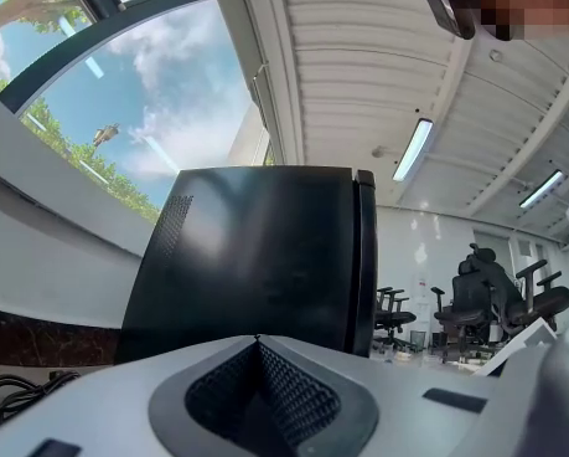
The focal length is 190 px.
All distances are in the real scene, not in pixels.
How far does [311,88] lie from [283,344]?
2904 mm

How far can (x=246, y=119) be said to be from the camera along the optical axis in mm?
1916

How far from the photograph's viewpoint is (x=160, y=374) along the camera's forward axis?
0.052m

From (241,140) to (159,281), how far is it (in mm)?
1955

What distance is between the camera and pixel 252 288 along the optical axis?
23.4cm

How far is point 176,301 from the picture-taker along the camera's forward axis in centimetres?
23.6

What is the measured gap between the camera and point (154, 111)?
2.980ft

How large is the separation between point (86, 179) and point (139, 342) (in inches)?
12.46

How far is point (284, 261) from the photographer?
0.246m

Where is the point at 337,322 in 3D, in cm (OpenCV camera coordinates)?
(6.6, 10.9, 20.6)

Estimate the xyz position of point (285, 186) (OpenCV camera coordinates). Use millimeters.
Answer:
(3, -67, 301)

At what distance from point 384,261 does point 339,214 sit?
3.709 metres

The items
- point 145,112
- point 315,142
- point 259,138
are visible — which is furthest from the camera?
point 315,142

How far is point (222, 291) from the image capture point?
237mm

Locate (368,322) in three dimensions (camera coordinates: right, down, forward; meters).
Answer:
(0.104, 0.109, 0.204)

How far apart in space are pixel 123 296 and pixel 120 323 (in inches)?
2.83

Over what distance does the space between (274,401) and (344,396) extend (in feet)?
0.175

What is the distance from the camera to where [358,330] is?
0.201 meters

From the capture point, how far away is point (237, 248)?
10.32 inches

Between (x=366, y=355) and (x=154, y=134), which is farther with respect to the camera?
(x=154, y=134)

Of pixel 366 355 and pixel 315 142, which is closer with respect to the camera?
pixel 366 355

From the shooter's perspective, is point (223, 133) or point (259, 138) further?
point (259, 138)

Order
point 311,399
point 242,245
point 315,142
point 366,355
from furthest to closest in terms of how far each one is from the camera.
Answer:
point 315,142, point 242,245, point 366,355, point 311,399
